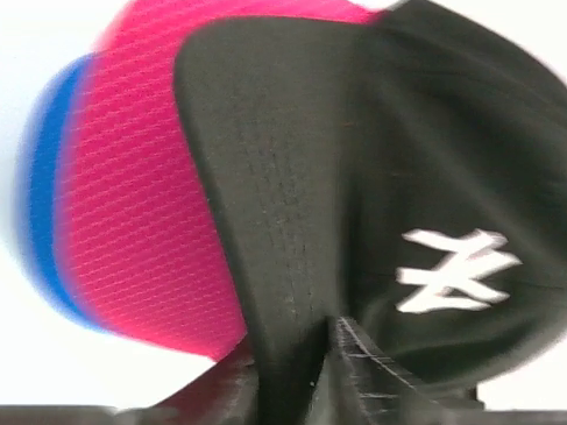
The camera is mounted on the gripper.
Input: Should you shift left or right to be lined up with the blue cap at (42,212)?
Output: left
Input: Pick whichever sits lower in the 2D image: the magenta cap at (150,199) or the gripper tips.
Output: the gripper tips
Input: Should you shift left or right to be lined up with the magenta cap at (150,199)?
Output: left
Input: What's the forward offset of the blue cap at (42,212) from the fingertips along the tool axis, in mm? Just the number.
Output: 69
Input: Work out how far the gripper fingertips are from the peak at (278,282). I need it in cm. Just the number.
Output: 2.9
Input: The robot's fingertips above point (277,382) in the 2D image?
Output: yes
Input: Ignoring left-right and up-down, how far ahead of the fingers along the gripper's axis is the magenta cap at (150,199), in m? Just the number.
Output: 0.056
